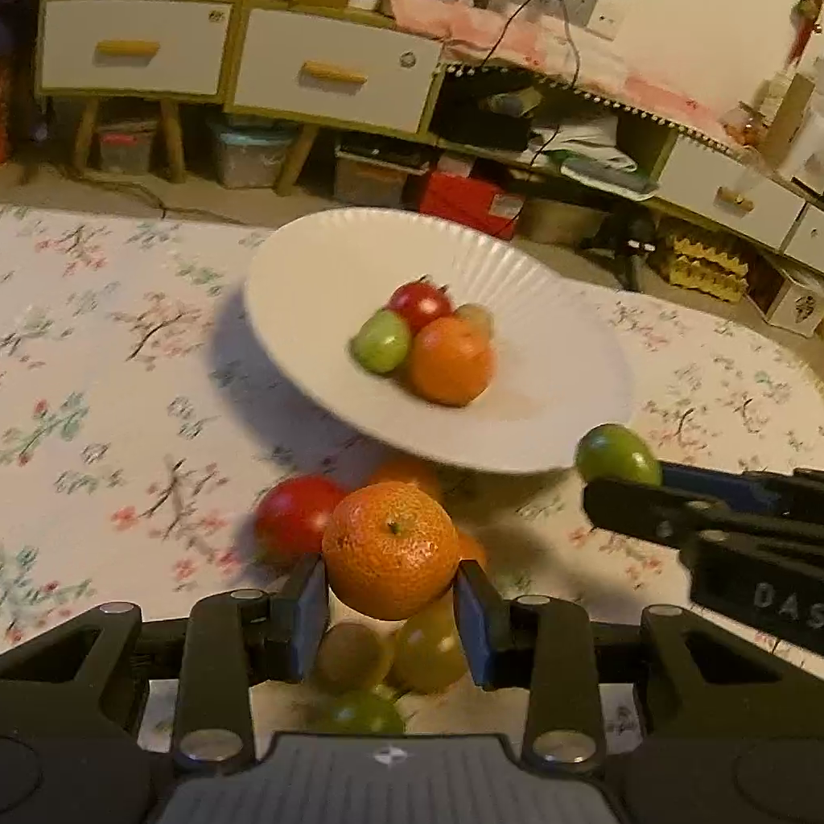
Operator: Could the gripper sweep through the whole left half of the photo and hit the part of the floral cloth located at (34, 418)?
Robot: Yes.
Operator: If a photographer sorted just the small orange located at (391, 549) and the red tomato located at (293, 512) into near and far layers, would the small orange located at (391, 549) go in the foreground or the background?
Robot: The foreground.
